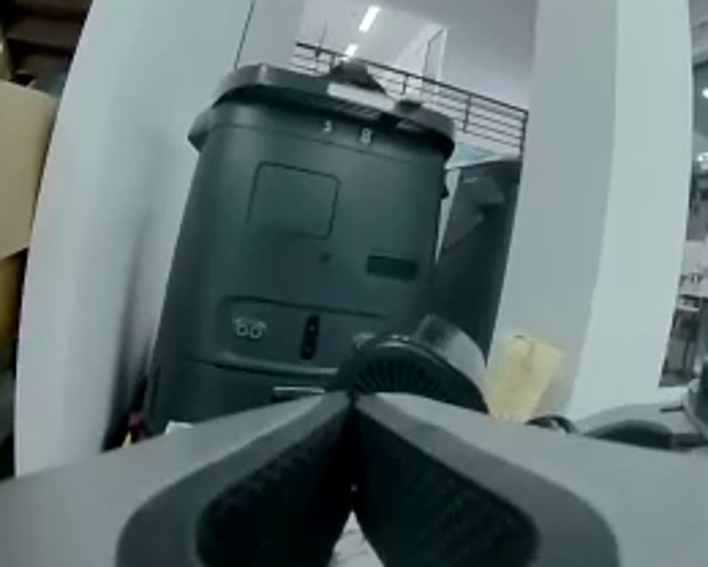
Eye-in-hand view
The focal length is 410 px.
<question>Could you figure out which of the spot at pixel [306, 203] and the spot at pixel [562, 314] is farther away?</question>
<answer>spot at pixel [306, 203]</answer>
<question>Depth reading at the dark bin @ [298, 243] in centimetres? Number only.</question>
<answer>75.5</answer>
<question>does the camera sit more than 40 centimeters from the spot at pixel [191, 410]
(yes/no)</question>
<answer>yes</answer>
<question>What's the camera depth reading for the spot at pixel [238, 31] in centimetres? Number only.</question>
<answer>160.0</answer>
